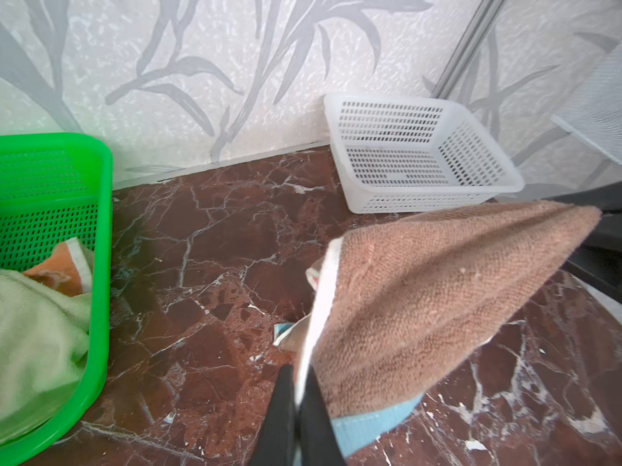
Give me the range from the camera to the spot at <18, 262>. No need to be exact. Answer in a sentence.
From the lens, the spot at <18, 262> is about 348 millimetres away.
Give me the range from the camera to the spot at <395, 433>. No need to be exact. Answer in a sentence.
From the lens, the spot at <395, 433> is about 339 millimetres away.
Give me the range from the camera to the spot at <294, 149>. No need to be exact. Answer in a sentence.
From the lens, the spot at <294, 149> is about 592 millimetres away.
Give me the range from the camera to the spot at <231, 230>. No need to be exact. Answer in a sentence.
From the lens, the spot at <231, 230> is about 450 millimetres away.
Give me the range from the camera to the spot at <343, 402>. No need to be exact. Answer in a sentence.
From the lens, the spot at <343, 402> is about 99 millimetres away.
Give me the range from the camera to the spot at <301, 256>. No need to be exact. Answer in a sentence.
From the lens, the spot at <301, 256> is about 450 millimetres away.
